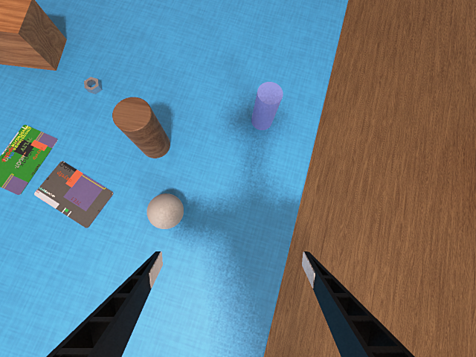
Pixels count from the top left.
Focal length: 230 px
Operator: Relative to where the hand is now, is the cylinder @ (141,126) left or right?
Robot: Left
Operator: From the tips of the fingers, how far forward along the approach axis is the card @ (24,158)?
Robot: 170 mm
Operator: how far r the fingers from the block @ (29,36)
Robot: 377 mm
Operator: How far across, left or right, is the ball @ (165,211) from the jaws?
Robot: 76 mm left
Operator: Would the cylinder @ (141,126) remain out ahead of the end effector after it moves 200 mm forward? Reply YES or NO.
Robot: NO
Operator: Relative to my fingertips, how far to the side is the cylinder @ (266,105)?
Robot: 40 mm right
Operator: Figure out the distance from the fingertips to the nut @ (91,82).
Robot: 336 mm
Operator: How far the fingers are from the card @ (74,194)?
Robot: 255 mm
